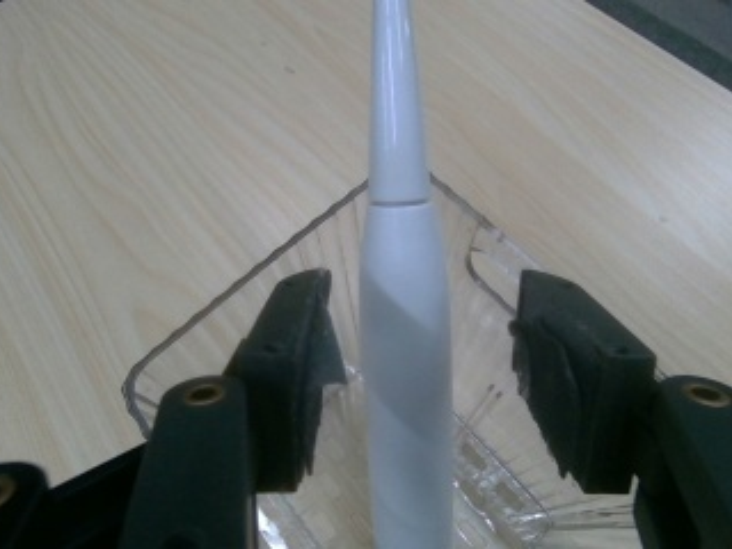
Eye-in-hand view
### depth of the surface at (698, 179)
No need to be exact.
268 millimeters

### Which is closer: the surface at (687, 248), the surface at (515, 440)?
the surface at (515, 440)

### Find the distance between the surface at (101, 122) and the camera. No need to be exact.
297 millimeters

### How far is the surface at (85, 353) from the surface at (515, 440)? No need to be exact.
194 millimeters

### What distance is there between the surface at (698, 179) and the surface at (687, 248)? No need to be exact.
48 millimeters

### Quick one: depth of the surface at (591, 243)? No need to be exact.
251 millimeters

